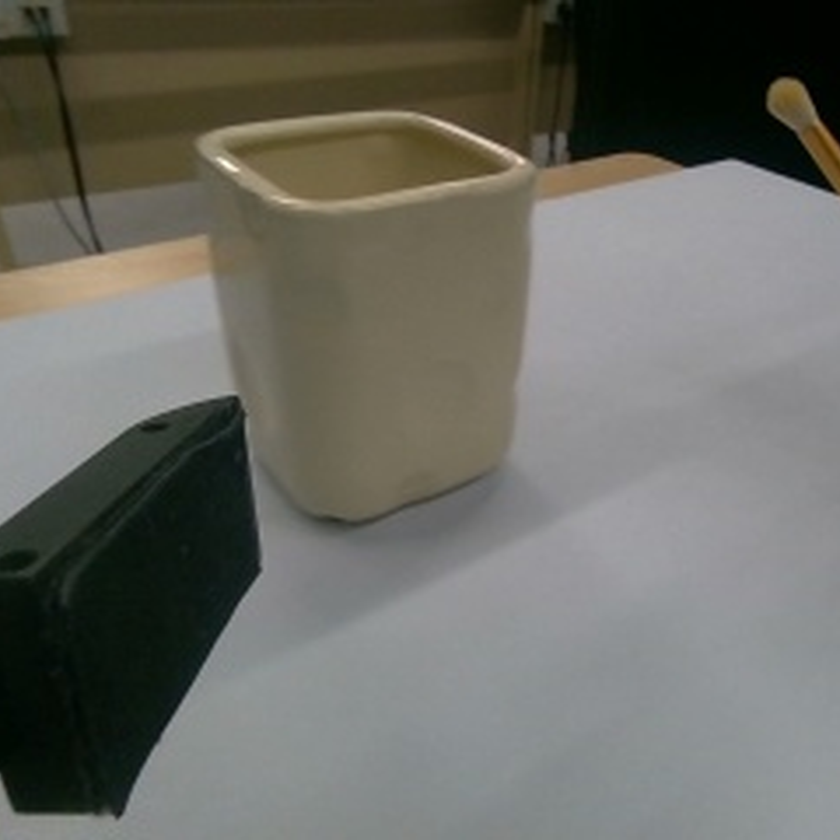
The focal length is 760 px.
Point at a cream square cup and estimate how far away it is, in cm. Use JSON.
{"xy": [372, 204], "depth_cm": 18.6}
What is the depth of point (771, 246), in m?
0.477
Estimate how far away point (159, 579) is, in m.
0.073
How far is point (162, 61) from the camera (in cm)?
135.6
